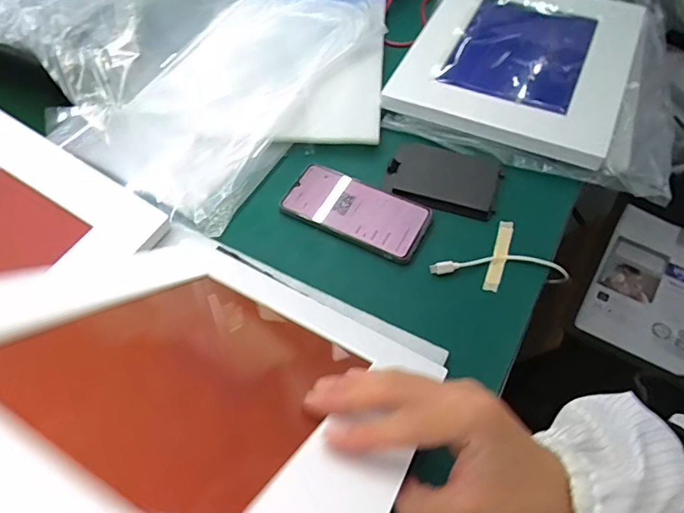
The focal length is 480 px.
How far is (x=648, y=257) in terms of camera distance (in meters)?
0.96

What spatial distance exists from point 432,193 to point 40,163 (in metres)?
0.41

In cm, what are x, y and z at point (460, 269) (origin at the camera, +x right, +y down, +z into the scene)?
(11.3, 1.2, 46.0)

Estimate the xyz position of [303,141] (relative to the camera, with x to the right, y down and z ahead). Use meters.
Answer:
(-0.044, -0.132, 0.544)

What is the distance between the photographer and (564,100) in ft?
1.86

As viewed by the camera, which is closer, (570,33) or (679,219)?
(570,33)

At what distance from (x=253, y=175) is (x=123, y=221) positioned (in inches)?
5.61

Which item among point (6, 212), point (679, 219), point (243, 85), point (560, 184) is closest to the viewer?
point (6, 212)

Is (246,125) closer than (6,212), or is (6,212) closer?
(6,212)

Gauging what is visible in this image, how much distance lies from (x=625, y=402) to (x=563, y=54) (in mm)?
473

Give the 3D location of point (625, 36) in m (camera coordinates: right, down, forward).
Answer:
(0.359, -0.280, 0.617)

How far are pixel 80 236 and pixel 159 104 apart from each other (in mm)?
208

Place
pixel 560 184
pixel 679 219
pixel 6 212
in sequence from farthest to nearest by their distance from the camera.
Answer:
pixel 679 219 > pixel 560 184 > pixel 6 212

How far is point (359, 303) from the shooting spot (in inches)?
18.53

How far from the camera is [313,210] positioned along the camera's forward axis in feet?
1.63

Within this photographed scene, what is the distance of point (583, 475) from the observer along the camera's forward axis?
258 millimetres

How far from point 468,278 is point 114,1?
52.8 centimetres

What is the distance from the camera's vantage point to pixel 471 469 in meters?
0.24

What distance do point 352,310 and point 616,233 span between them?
0.77 m

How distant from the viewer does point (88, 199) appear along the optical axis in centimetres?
47.2

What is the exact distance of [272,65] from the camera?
0.58 meters

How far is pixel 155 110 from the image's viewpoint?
1.869 ft

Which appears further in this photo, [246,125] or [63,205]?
[246,125]
